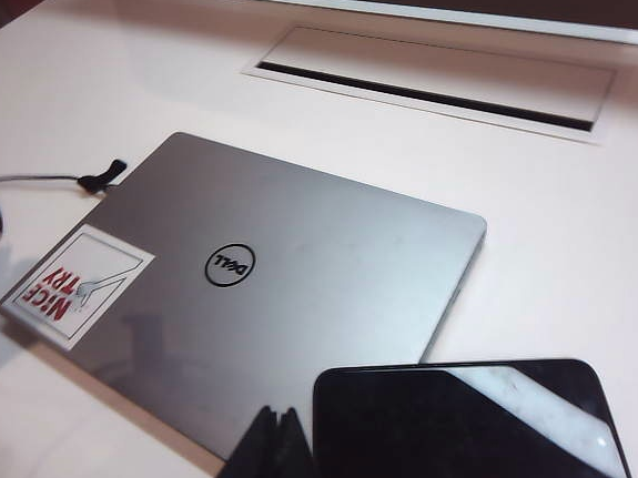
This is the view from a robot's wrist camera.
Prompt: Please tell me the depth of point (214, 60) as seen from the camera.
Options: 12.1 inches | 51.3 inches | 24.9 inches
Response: 24.9 inches

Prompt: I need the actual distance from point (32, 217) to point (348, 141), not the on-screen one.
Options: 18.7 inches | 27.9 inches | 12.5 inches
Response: 12.5 inches

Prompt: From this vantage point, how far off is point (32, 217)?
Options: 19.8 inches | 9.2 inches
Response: 19.8 inches

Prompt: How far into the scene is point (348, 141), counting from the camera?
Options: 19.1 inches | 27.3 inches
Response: 19.1 inches

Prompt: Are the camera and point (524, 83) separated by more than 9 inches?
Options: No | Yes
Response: Yes

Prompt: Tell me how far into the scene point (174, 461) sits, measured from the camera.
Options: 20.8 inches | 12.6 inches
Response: 12.6 inches

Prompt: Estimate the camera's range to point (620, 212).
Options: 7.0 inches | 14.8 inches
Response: 14.8 inches

